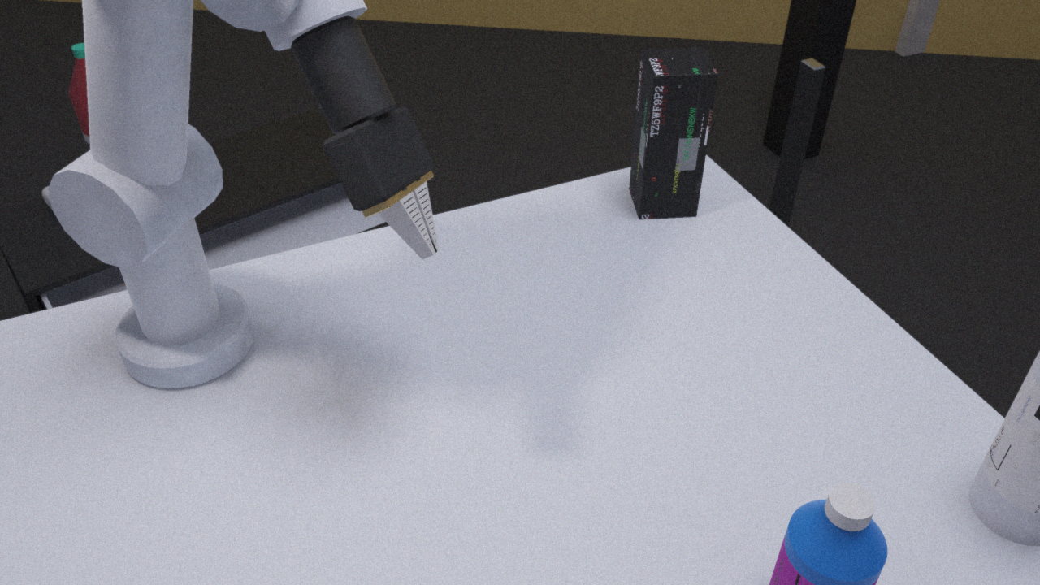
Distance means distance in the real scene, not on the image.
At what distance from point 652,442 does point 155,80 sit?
514mm

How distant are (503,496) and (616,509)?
0.097m

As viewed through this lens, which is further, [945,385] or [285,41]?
[945,385]

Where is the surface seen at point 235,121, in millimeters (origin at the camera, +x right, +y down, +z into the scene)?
(-933, -560, 2953)

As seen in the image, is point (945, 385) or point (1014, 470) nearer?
point (1014, 470)

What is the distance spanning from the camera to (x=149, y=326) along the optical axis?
2.813 ft

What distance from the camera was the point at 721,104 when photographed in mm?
3041

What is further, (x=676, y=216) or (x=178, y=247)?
(x=676, y=216)

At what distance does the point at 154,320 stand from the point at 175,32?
301 millimetres

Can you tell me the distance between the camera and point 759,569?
28.34 inches

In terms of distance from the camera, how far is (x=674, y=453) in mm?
811

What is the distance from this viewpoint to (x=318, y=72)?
0.656 meters

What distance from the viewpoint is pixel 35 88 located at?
10.258 ft

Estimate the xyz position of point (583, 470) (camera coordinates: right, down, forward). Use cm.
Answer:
(5.6, 15.8, 79.6)

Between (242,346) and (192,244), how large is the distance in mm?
121

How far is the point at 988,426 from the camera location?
836 mm

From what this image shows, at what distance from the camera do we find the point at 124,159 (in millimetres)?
726

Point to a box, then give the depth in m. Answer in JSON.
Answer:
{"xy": [671, 132], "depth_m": 1.013}
